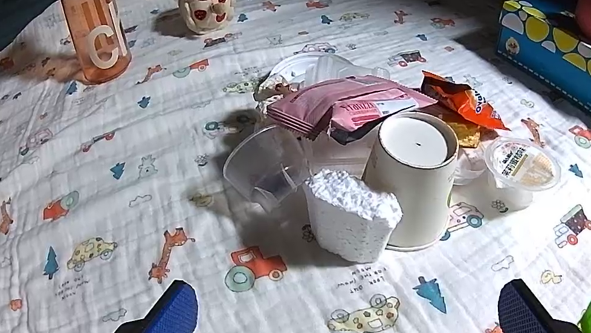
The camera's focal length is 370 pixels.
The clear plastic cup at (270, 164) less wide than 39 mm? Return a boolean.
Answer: False
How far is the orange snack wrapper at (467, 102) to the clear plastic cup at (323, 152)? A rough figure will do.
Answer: Around 149 mm
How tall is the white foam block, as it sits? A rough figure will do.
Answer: Around 61 mm
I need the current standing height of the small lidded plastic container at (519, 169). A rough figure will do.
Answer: Around 37 mm
